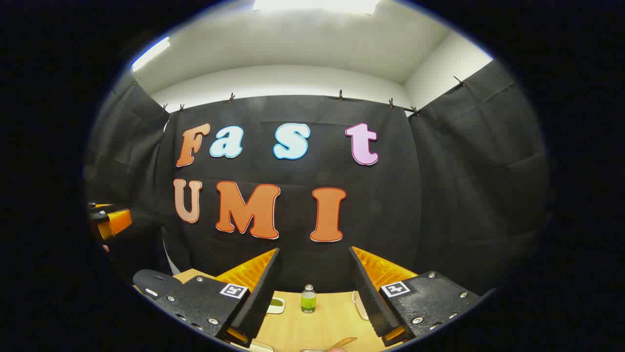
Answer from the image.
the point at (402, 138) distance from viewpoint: 0.908 meters.
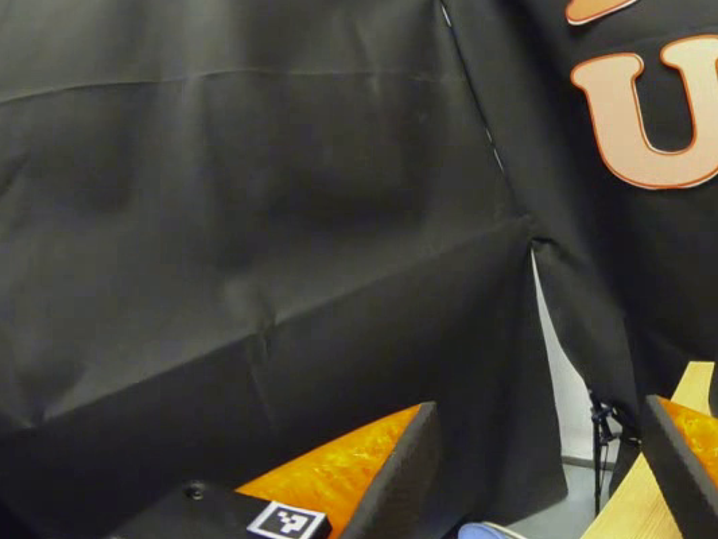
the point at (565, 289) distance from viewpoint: 0.984 meters.
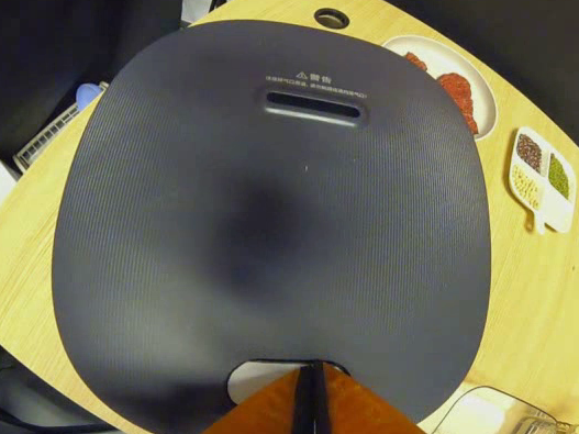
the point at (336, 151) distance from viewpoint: 0.162 meters.
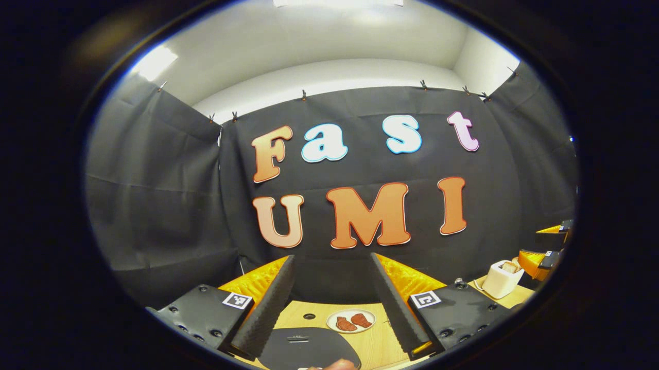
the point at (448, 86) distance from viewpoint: 1.151 meters.
